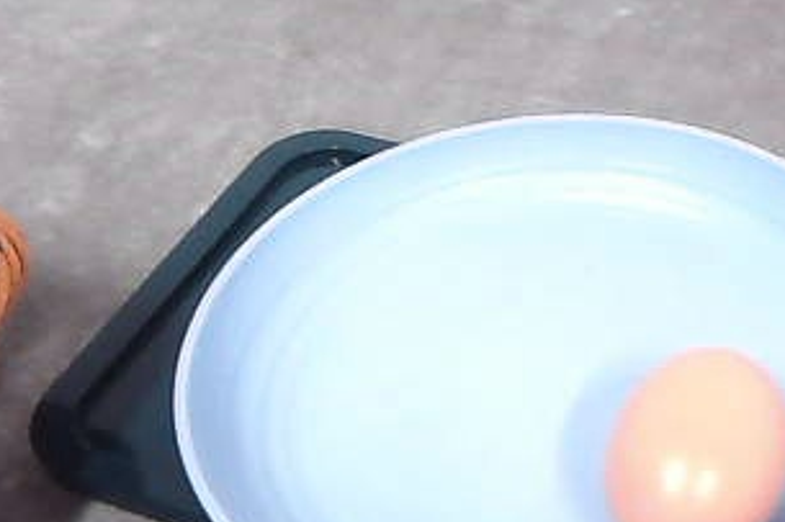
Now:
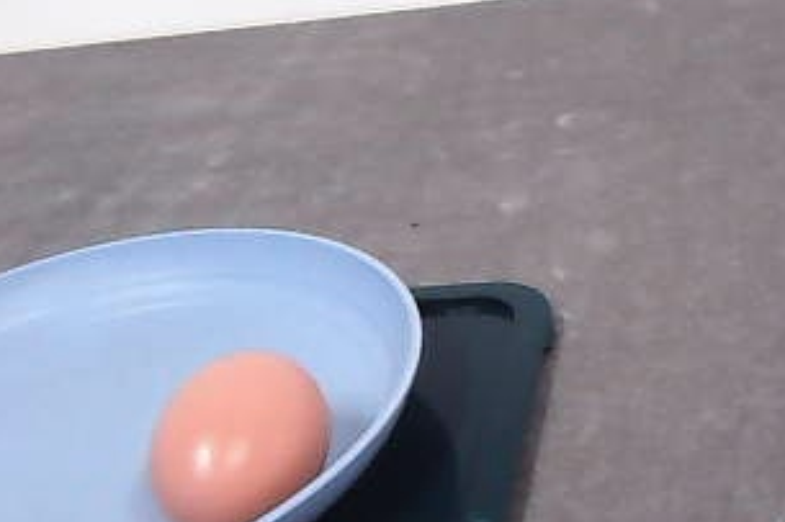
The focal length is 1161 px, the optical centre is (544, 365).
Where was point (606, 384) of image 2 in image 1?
out of view
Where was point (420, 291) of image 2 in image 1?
out of view
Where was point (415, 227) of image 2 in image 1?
out of view
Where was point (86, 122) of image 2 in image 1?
out of view
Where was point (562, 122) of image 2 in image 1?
out of view
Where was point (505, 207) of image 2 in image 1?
out of view
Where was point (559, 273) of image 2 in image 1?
out of view
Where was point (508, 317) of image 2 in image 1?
out of view
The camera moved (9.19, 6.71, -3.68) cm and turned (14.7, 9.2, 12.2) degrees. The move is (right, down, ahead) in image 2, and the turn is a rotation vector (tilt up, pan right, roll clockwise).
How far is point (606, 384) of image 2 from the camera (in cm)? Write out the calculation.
Match in image 1: out of view, so can't triangulate
Depth by eye ≈ 36.1 cm
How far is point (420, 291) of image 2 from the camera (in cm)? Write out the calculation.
Match in image 1: out of view, so can't triangulate
Depth by eye ≈ 40.8 cm
